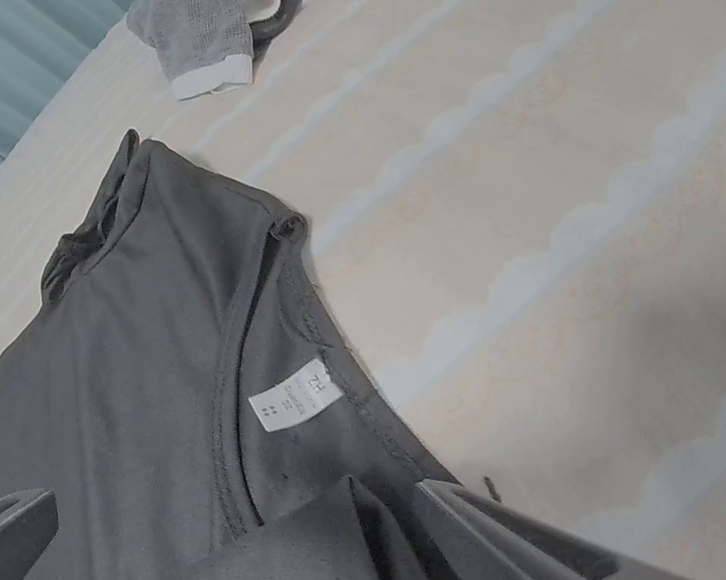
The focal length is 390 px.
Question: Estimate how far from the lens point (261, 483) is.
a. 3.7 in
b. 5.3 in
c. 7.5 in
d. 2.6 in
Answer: b. 5.3 in

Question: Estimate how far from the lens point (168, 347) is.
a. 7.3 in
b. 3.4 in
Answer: a. 7.3 in

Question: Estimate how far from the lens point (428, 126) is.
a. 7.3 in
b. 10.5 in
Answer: a. 7.3 in

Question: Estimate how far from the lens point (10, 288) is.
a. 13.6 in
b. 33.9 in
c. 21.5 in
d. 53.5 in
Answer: a. 13.6 in

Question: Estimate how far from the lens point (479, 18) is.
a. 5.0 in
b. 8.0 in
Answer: b. 8.0 in

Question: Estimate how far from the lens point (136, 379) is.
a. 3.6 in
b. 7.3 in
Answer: b. 7.3 in

